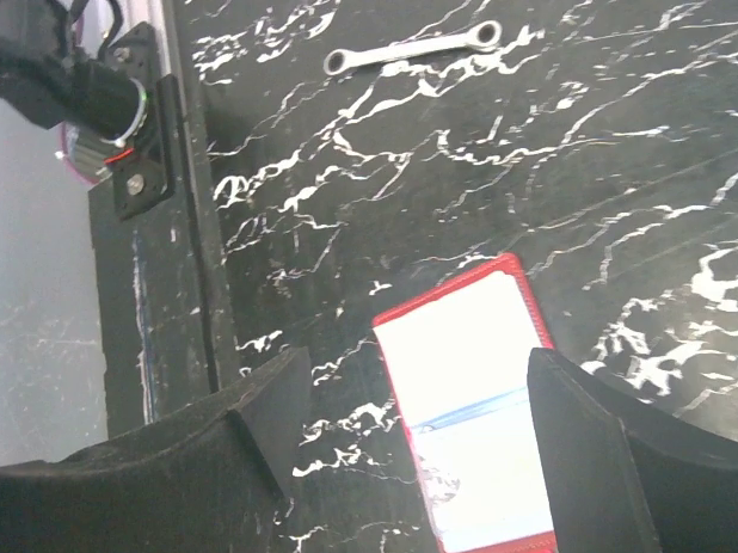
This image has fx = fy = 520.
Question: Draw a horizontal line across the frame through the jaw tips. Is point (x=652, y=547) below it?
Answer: yes

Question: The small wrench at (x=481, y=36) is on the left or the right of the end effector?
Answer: right

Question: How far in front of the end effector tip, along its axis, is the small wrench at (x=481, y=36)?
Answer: about 10.6 in

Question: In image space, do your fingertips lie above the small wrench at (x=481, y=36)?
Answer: no

